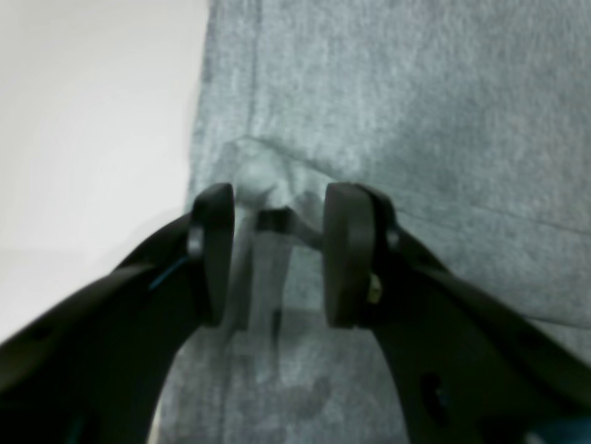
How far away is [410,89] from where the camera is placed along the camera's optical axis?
179 mm

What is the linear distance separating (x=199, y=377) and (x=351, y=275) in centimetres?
8.5

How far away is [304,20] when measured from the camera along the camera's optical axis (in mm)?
167

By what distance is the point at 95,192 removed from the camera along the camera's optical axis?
142 mm

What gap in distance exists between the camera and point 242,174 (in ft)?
0.460

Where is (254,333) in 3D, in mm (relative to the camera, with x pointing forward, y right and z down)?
(138, -17, 46)

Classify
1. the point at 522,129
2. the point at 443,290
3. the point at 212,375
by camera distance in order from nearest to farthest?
the point at 443,290 → the point at 212,375 → the point at 522,129

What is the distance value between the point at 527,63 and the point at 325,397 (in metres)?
0.217

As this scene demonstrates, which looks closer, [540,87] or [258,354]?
[258,354]

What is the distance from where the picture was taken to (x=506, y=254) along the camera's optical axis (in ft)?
0.587

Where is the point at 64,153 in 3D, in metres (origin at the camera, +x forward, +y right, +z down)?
(0.140, -0.098, -0.029)

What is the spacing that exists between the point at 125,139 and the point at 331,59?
10.6 centimetres

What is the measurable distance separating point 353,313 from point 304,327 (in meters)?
0.053

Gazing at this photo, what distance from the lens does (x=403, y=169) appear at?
0.174 metres

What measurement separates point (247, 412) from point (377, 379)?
0.198 feet

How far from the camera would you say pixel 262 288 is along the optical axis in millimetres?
140

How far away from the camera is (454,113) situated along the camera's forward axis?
18.4 cm

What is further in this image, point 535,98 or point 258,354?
point 535,98

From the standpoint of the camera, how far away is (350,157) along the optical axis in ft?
0.548

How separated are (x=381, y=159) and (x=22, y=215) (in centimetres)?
16.3

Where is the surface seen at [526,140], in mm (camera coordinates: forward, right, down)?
(194, 133, -47)

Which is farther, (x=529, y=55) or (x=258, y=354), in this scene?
(x=529, y=55)

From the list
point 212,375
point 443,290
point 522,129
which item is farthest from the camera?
point 522,129
